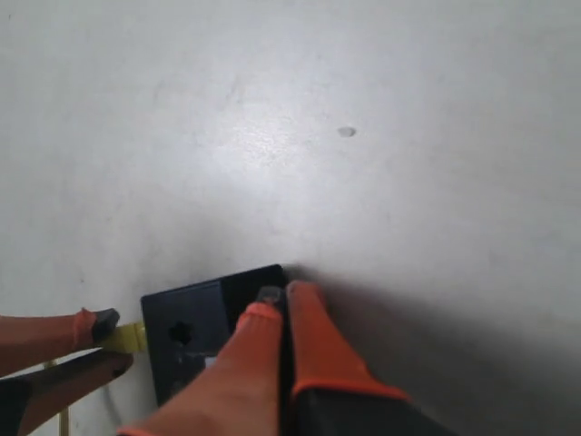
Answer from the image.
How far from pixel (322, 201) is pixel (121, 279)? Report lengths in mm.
Around 127 mm.
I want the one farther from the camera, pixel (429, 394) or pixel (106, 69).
Pixel (106, 69).
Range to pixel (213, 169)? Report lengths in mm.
Around 161 mm.
